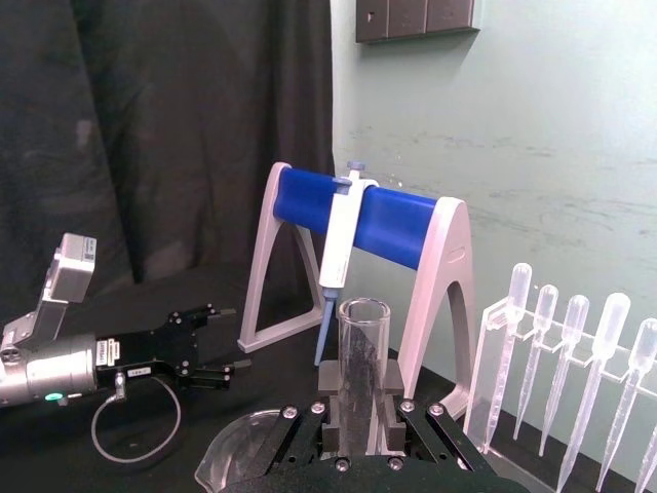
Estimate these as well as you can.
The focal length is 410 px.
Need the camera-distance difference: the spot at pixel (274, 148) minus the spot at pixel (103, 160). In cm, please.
18.9 centimetres
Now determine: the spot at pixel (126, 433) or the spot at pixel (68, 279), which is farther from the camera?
the spot at pixel (126, 433)
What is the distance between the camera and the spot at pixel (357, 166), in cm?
42.1 centimetres
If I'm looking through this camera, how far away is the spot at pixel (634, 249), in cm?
60.6 centimetres
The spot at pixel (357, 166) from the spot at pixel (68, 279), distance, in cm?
27.9 centimetres
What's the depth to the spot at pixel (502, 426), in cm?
47.5 centimetres
